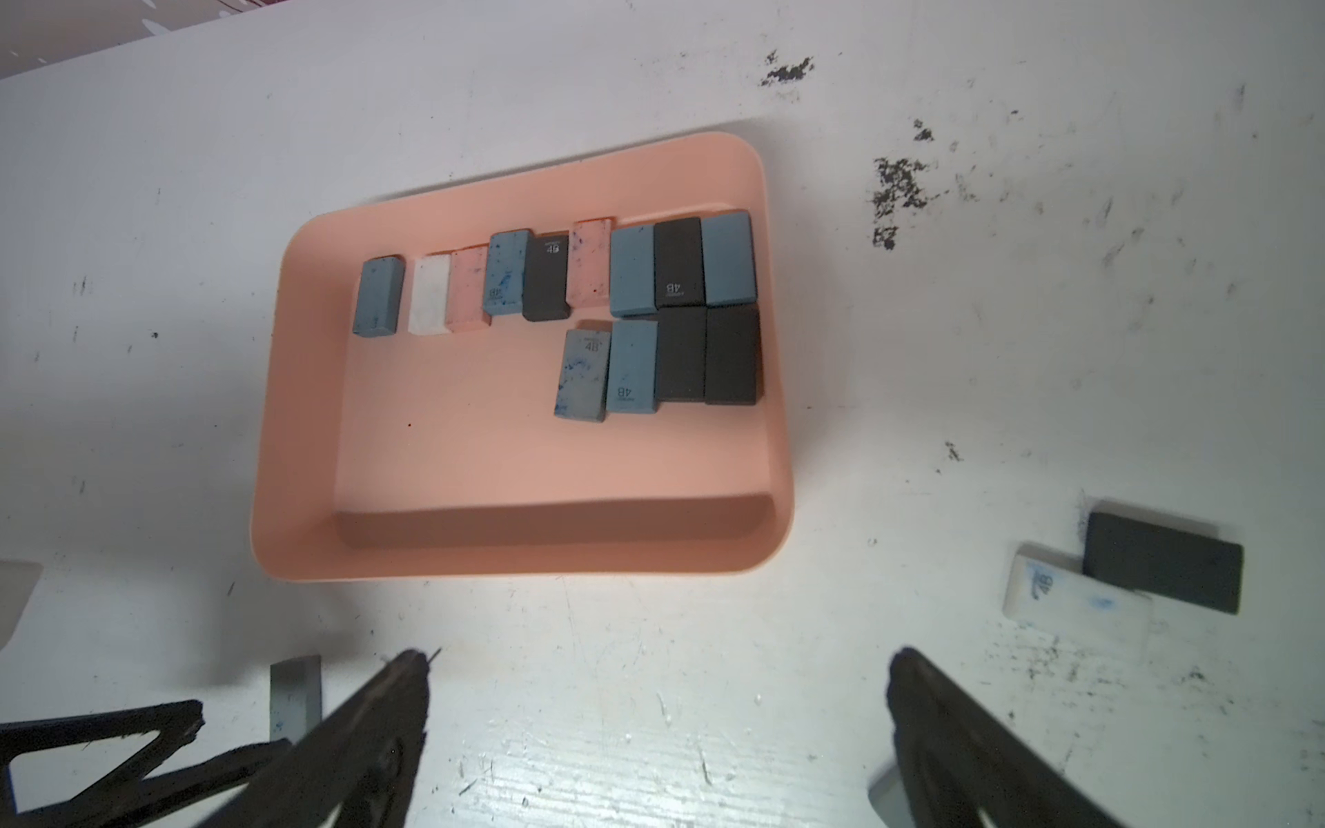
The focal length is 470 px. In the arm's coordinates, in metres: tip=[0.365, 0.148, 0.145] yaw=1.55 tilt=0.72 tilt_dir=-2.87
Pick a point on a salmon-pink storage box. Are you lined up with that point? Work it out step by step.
Salmon-pink storage box: at (523, 560)
Going straight down, the gripper lands at: (729, 590)
Gap right in the image ≈ -0.095 m
Gap up in the image ≈ 0.012 m
Image right, in the arm's axes = (cos(yaw), sin(yaw)) = (cos(1.55), sin(1.55)) = (0.021, 1.000)
Image up, in the arm's axes = (-sin(yaw), cos(yaw)) = (-1.000, 0.021)
Move = gap right × image right + gap up × image up = -0.095 × (0.021, 1.000) + 0.012 × (-1.000, 0.021) = (-0.014, -0.095) m
New position = tip + move = (0.365, 0.148) + (-0.014, -0.095) = (0.351, 0.053) m
Distance to move = √((-0.014)² + (-0.095)²) = 0.096 m
Lined up (within 0.02 m)? 0.096 ≥ 0.02, so no
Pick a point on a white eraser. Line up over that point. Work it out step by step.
White eraser: at (1076, 595)
Going straight down, the gripper lands at: (729, 590)
Gap right in the image ≈ 0.137 m
Gap up in the image ≈ 0.005 m
Image right, in the arm's axes = (cos(yaw), sin(yaw)) = (cos(1.55), sin(1.55)) = (0.021, 1.000)
Image up, in the arm's axes = (-sin(yaw), cos(yaw)) = (-1.000, 0.021)
Move = gap right × image right + gap up × image up = 0.137 × (0.021, 1.000) + 0.005 × (-1.000, 0.021) = (-0.002, 0.137) m
New position = tip + move = (0.365, 0.148) + (-0.002, 0.137) = (0.363, 0.285) m
Distance to move = √((-0.002)² + 0.137²) = 0.137 m
Lined up before the move (within 0.02 m)? 0.137 ≥ 0.02, so no
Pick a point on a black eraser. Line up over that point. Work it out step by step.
Black eraser: at (1161, 562)
Going straight down, the gripper lands at: (729, 590)
Gap right in the image ≈ 0.168 m
Gap up in the image ≈ 0.016 m
Image right, in the arm's axes = (cos(yaw), sin(yaw)) = (cos(1.55), sin(1.55)) = (0.021, 1.000)
Image up, in the arm's axes = (-sin(yaw), cos(yaw)) = (-1.000, 0.021)
Move = gap right × image right + gap up × image up = 0.168 × (0.021, 1.000) + 0.016 × (-1.000, 0.021) = (-0.012, 0.168) m
New position = tip + move = (0.365, 0.148) + (-0.012, 0.168) = (0.353, 0.316) m
Distance to move = √((-0.012)² + 0.168²) = 0.168 m
Lined up before the move (within 0.02 m)? 0.168 ≥ 0.02, so no
